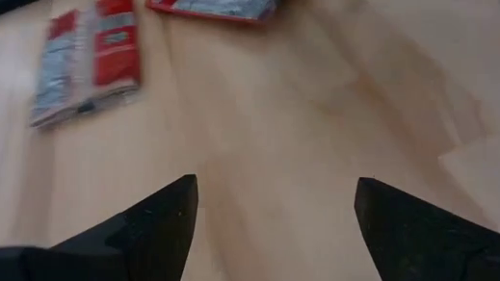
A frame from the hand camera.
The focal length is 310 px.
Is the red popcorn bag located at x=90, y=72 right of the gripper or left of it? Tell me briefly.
Left, as far as I can tell.
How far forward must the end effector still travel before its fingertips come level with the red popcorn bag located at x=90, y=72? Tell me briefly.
Approx. 7.5 inches.
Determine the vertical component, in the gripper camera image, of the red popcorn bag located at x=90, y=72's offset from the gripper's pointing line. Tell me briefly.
0.6 inches up relative to the gripper axis.
